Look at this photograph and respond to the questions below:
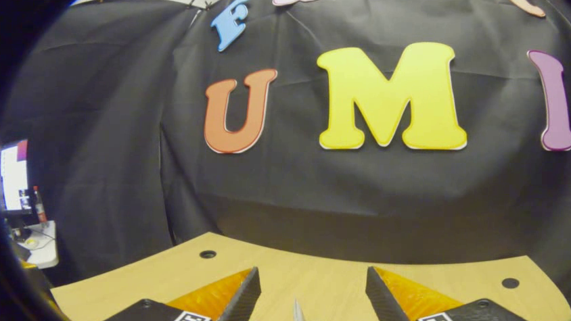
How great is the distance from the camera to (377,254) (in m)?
0.480

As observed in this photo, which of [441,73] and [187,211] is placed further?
[187,211]

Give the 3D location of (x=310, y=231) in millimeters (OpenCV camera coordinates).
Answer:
(64, 221, 562)

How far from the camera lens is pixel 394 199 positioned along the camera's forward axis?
449 millimetres

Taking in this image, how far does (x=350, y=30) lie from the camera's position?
52.1 cm

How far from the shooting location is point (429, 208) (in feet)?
1.323

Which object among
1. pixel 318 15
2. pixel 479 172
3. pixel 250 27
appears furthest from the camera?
pixel 250 27

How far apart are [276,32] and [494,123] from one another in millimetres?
763

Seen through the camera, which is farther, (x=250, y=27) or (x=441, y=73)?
(x=250, y=27)

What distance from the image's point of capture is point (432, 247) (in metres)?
0.403

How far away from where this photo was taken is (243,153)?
689 millimetres

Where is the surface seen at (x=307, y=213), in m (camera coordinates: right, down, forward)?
(0.056, 0.161, 0.557)

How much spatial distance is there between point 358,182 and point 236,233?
47.0 centimetres

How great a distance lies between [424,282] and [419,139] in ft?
1.252

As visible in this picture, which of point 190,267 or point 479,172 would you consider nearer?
point 479,172

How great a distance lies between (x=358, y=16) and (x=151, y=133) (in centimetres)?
99.9

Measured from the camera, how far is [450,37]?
14.11 inches

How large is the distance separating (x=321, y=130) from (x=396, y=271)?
1.531 feet

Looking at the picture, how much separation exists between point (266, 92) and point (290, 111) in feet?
0.435

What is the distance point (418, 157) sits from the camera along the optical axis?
0.422m

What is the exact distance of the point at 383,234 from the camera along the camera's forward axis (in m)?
0.466

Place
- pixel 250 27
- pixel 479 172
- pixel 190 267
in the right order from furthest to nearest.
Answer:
pixel 250 27 → pixel 190 267 → pixel 479 172

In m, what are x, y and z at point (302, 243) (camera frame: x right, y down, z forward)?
(0.043, 0.272, 0.583)
